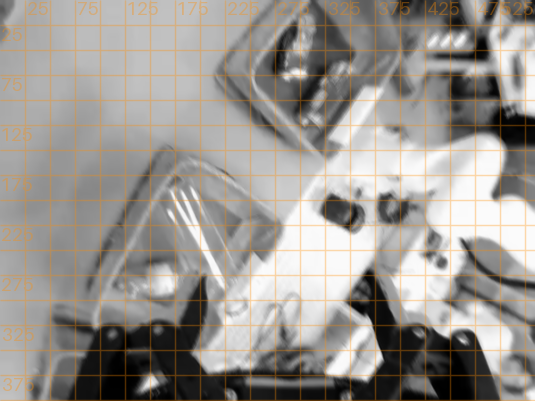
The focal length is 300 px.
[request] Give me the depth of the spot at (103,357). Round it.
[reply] 8cm
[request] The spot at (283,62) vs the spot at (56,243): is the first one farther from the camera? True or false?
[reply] true
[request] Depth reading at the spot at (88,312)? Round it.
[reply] 41cm
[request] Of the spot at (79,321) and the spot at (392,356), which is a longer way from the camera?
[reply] the spot at (79,321)
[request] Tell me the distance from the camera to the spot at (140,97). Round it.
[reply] 39cm
